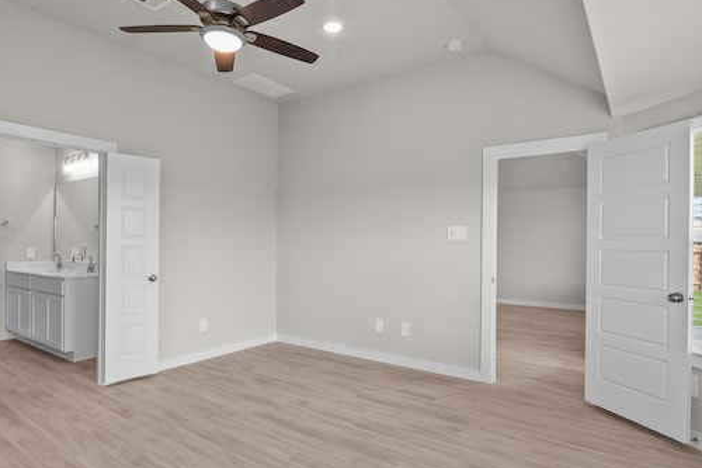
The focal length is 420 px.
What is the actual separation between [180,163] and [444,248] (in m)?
2.86

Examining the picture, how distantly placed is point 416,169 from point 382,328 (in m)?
1.75

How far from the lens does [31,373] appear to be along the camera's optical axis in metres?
3.94

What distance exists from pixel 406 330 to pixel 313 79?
2910 mm

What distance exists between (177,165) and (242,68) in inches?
47.7

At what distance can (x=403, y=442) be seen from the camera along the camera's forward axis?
2758mm

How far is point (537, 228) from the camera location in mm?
9118

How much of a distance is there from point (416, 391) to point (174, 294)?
102 inches

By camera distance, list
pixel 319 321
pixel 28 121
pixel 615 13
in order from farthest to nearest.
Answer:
pixel 319 321 > pixel 28 121 > pixel 615 13

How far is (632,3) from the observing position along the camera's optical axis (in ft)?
6.87

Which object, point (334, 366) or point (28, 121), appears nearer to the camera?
point (28, 121)

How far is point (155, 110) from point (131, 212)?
1.10 m

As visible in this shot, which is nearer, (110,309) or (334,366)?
(110,309)

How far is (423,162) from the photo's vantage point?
4.40 meters

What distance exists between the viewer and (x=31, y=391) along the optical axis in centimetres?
346

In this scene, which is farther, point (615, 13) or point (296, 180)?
point (296, 180)

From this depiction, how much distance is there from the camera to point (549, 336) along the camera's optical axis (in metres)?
6.03

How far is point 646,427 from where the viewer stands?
303cm

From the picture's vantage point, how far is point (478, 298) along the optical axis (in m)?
4.03

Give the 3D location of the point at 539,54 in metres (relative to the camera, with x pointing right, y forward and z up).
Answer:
(1.49, 3.40, 1.43)

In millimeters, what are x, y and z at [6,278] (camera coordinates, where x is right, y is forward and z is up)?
(-4452, 5231, -579)

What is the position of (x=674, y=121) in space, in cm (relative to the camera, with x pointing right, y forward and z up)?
(228, 307, 79)

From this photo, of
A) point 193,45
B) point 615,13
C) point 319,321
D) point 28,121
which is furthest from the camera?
point 319,321
